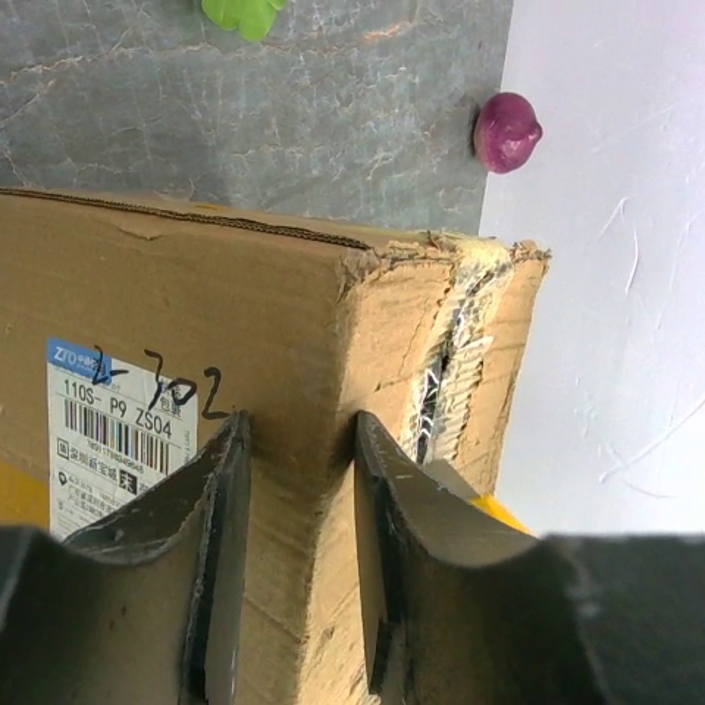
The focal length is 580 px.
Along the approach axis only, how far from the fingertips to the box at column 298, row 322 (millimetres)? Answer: 10
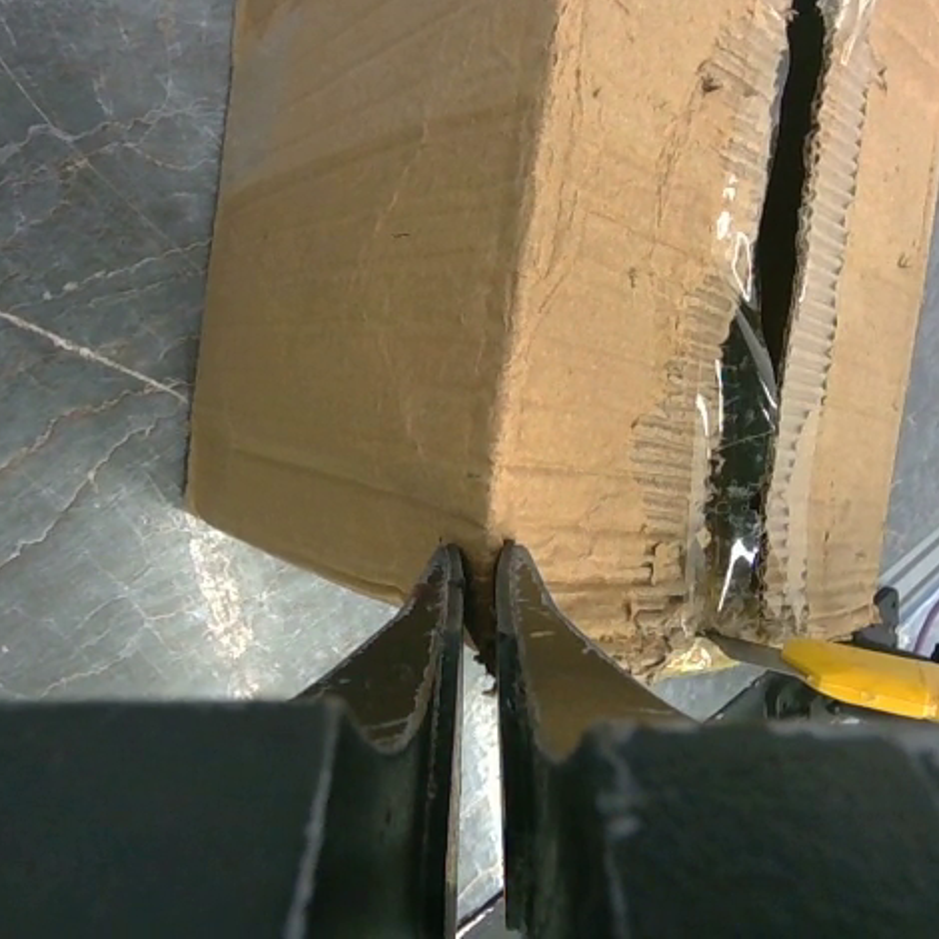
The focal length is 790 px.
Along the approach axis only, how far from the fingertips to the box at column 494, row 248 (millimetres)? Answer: 36
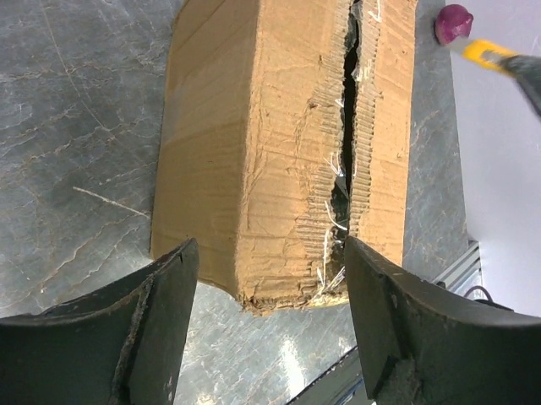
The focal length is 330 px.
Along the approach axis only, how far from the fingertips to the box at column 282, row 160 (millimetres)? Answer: 63
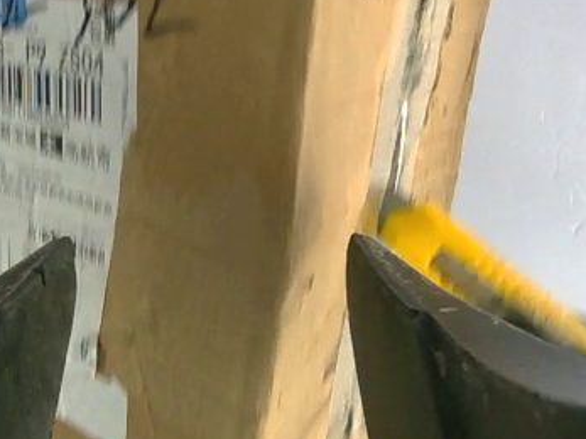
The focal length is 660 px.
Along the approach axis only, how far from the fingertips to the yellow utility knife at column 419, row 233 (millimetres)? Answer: 35
